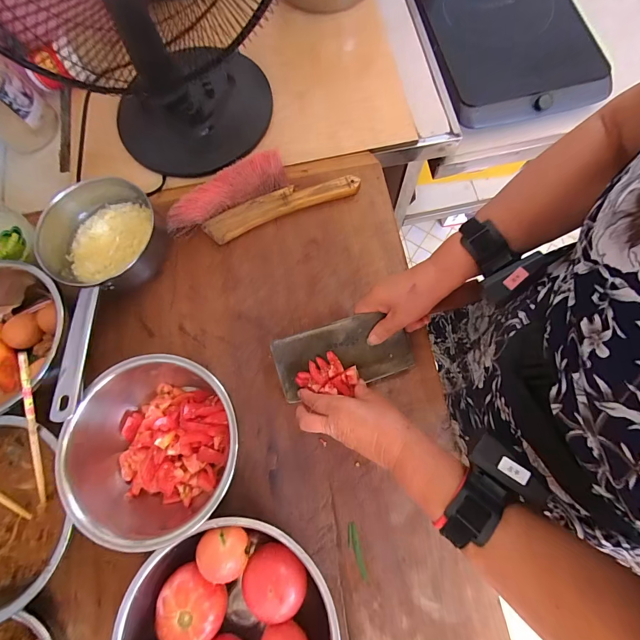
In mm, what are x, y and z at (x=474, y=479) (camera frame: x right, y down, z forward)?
(140, 144, 309)

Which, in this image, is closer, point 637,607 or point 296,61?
point 637,607

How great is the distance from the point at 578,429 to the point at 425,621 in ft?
0.995

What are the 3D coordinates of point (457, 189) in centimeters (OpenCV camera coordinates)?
(40.7, -38.7, 98.7)

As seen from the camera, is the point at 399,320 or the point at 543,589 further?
the point at 399,320

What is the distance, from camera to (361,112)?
0.573m

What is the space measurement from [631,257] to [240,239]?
0.454 m

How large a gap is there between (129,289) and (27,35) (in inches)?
13.17

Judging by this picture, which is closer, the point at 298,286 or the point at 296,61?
the point at 298,286

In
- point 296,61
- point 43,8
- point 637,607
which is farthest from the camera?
point 296,61

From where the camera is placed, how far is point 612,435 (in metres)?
0.191

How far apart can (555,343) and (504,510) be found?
148 mm

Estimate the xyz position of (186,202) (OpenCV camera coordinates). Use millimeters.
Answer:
(-206, -182, 515)

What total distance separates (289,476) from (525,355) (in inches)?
12.26

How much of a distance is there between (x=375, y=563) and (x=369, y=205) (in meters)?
0.482

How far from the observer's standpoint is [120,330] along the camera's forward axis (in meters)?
0.478

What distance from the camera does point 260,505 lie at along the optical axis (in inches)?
16.88

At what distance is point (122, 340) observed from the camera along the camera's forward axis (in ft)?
1.570

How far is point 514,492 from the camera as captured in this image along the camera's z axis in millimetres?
296

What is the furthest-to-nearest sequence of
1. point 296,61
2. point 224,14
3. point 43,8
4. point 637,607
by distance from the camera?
point 296,61, point 224,14, point 43,8, point 637,607

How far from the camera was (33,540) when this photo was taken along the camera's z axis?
39.9cm

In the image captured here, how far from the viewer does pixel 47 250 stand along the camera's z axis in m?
0.490

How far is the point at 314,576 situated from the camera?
0.351 m
